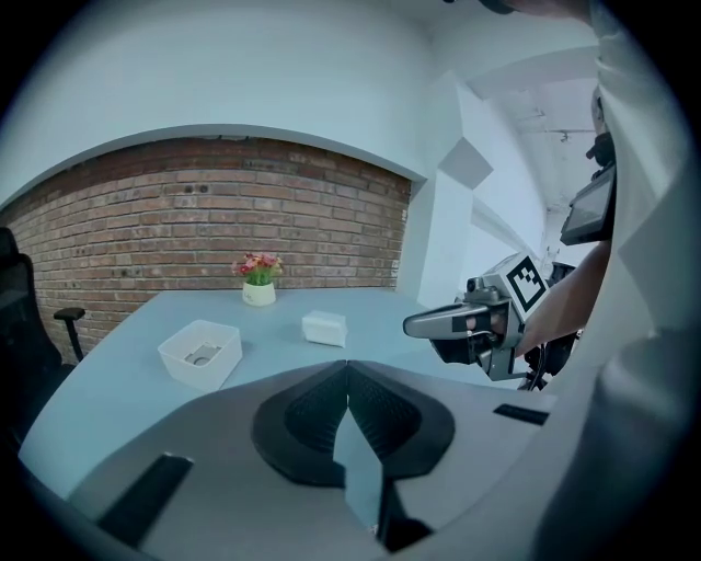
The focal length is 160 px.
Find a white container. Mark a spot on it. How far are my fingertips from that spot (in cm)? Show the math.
Where the fingertips would meet: at (360, 356), depth ≈ 11.0 cm
White container: at (322, 328), depth ≈ 38.2 cm
Ahead = object depth - fingertip depth = 38.2 - 11.0 = 27.2 cm
Right of the fingertips ≈ -7.1 cm
Down from the fingertips ≈ 6.1 cm
Total distance = √(ahead² + right² + down²) = √(27.2² + (-7.1)² + 6.1²) = 28.8 cm
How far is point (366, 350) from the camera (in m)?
0.400
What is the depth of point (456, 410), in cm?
4.4
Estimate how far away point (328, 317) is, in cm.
41.8
